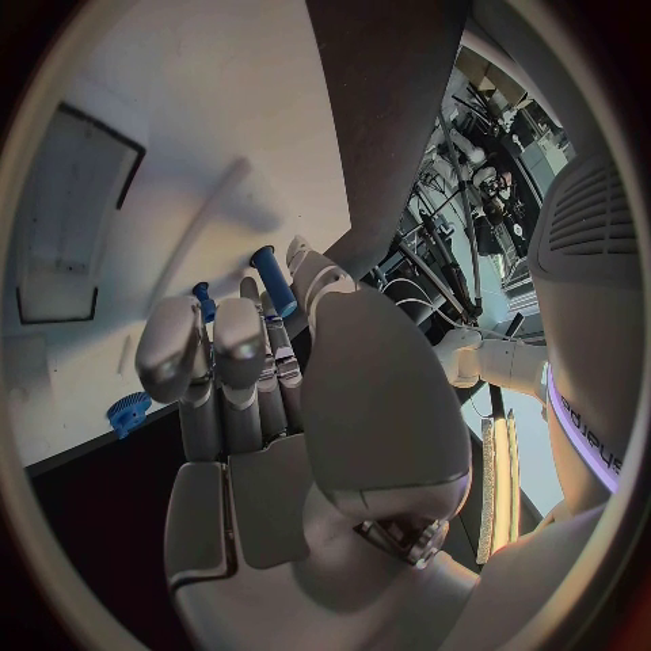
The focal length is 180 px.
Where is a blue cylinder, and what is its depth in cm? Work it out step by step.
Location: (263, 261)
Endpoints: (259, 250), (287, 315)
Span in pixels = √((287 − 259)² + (315 − 250)²) = 71 px
True span ≈ 4.7 cm
Depth = focal length × true span / span in pixels = 180 × 4.7 / 71 = 11.9 cm
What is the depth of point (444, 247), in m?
0.54
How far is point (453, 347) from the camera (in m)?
0.40
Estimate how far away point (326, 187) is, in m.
0.13
